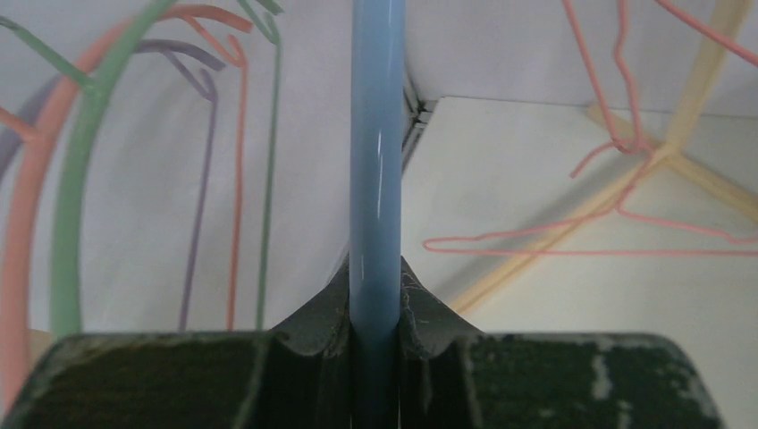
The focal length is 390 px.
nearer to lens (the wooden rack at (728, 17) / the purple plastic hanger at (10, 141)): the purple plastic hanger
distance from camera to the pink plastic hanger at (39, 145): 313 mm
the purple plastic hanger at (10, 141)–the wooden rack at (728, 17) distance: 633 mm
